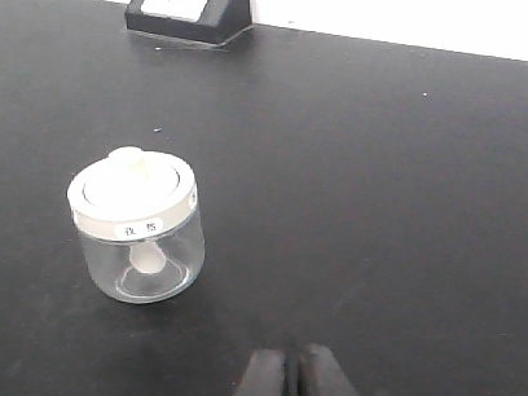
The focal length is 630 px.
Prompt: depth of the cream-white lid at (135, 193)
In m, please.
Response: ~0.401 m

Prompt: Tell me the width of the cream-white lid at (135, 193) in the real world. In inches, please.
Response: ~3.1 in

